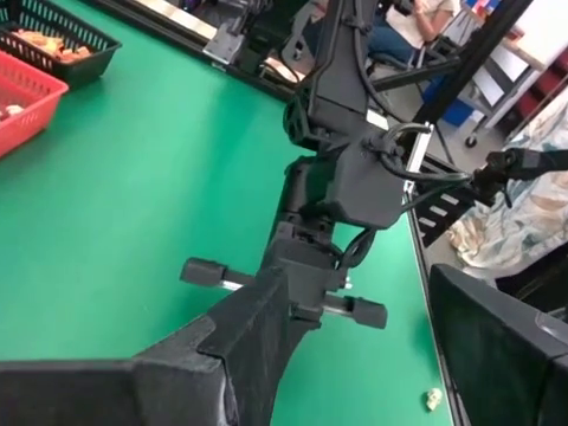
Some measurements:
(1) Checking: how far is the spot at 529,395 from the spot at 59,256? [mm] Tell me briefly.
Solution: Roughly 384 mm in a straight line.
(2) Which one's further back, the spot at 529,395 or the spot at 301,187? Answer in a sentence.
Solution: The farther one is the spot at 301,187.
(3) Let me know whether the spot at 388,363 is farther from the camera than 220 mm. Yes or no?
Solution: yes
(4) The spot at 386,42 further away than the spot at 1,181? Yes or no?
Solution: yes
